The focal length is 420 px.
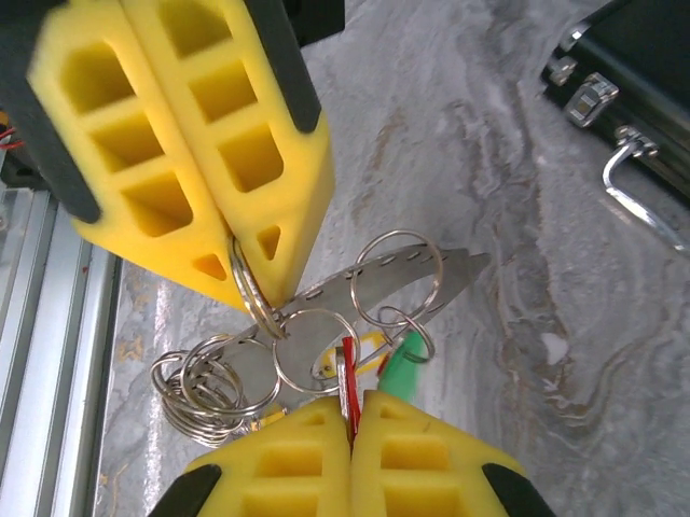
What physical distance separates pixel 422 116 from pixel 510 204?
0.353 feet

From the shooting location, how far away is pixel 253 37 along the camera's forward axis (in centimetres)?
7.3

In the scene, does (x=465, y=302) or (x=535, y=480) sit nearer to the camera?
(x=535, y=480)

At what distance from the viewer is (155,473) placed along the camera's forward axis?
0.239 metres

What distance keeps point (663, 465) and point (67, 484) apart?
0.354 metres

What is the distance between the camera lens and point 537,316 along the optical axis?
0.294 meters

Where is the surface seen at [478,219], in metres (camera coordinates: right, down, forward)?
(0.101, -0.031, 0.324)

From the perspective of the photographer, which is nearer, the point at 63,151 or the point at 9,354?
the point at 63,151

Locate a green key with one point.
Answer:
(396, 372)

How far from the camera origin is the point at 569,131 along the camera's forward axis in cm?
36.7

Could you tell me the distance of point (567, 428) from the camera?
0.865 feet

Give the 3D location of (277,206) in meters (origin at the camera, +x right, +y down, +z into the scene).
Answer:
(-0.013, -0.010, 0.079)

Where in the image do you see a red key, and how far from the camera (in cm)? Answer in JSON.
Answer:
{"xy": [345, 380], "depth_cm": 8.7}

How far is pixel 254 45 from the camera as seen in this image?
73 mm

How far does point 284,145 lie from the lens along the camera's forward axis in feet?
0.254

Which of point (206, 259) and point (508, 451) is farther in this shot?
point (508, 451)

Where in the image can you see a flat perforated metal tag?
(410, 275)

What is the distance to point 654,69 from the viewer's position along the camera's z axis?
0.313 metres

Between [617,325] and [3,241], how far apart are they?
0.435 meters

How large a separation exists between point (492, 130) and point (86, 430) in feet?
1.214
